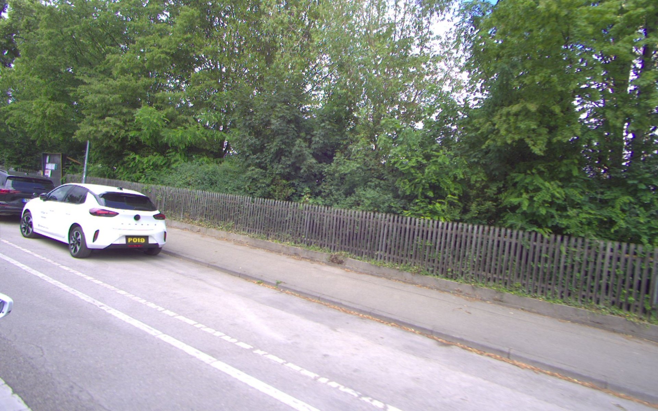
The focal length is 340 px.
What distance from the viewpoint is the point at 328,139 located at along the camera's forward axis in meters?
10.9

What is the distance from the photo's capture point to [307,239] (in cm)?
949

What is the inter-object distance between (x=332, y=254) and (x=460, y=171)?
374 cm

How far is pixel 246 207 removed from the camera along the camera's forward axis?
10.8 metres

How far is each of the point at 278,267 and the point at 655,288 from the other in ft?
23.3

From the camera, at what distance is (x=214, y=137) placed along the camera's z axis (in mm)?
14667

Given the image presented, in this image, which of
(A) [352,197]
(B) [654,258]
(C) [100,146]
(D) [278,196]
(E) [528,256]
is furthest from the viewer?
(C) [100,146]

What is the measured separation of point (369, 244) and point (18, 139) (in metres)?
25.9

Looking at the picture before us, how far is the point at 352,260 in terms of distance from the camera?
8646 millimetres

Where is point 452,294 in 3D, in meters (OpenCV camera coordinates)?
(2.60, 1.63, 7.19)

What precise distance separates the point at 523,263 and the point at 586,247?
1057 mm

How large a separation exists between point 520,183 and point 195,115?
46.5ft

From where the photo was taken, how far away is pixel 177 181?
43.2ft

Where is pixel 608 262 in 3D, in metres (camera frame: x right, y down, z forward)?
(5.00, 0.82, 6.08)

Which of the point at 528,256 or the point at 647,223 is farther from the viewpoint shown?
the point at 528,256

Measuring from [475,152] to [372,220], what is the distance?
11.3 ft

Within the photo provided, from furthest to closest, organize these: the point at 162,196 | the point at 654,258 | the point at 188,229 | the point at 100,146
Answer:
the point at 100,146 → the point at 162,196 → the point at 188,229 → the point at 654,258

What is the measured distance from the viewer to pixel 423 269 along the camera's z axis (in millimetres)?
7745

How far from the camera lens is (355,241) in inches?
345

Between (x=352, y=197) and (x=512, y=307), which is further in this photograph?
(x=352, y=197)

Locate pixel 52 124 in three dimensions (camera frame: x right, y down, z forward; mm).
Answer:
(-13376, -4200, 16287)

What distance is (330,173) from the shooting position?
31.8 ft

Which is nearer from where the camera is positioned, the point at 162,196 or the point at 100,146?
the point at 162,196
